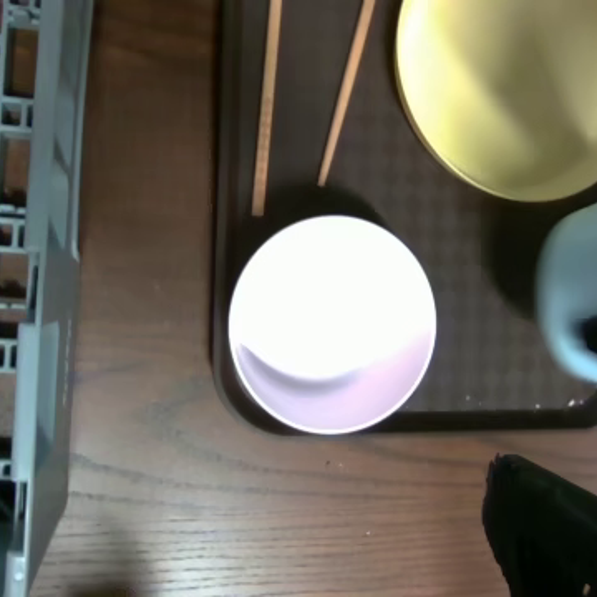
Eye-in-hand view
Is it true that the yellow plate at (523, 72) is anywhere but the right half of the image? no
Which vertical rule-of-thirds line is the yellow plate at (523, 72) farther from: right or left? left
